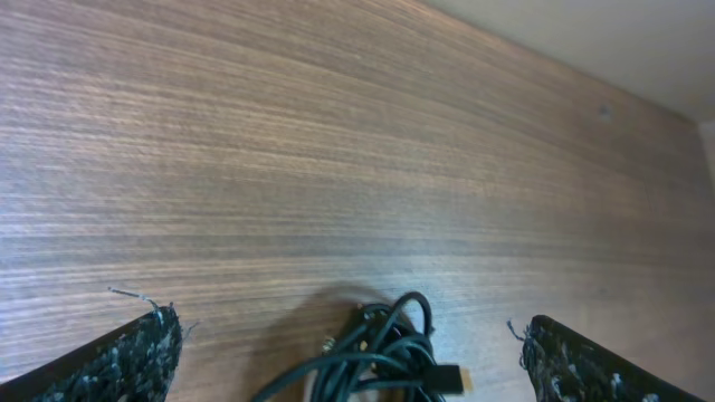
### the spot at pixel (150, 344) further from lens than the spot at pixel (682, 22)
nope

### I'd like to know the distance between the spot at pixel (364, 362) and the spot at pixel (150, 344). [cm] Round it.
13 cm

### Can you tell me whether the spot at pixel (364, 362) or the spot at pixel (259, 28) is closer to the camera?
the spot at pixel (364, 362)

